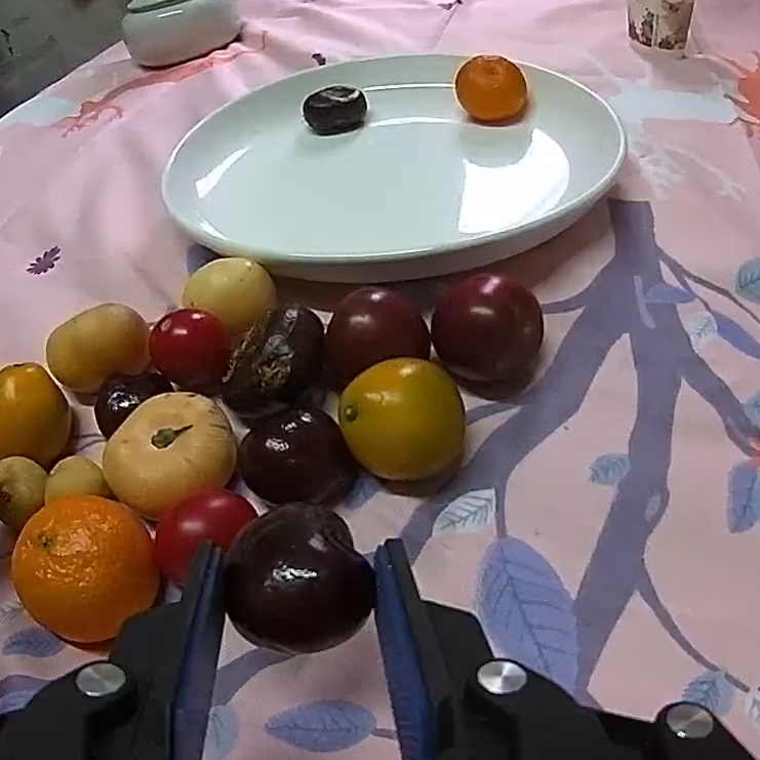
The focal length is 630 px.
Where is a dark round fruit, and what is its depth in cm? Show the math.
Pixel: (291, 458)
Edges: (238, 458), (350, 453)
Size in pixels = sqrt((350 - 238)^2 + (458 - 453)^2) = 112 px
True size ≈ 3.6 cm
Depth = focal length * true size / size in pixels = 630 * 3.6 / 112 = 20.2 cm
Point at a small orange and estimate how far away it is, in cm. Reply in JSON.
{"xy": [81, 561], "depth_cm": 16.9}
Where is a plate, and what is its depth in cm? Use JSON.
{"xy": [428, 191], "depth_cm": 32.1}
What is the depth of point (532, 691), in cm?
7.1
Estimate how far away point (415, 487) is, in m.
0.204
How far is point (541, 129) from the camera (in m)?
0.340
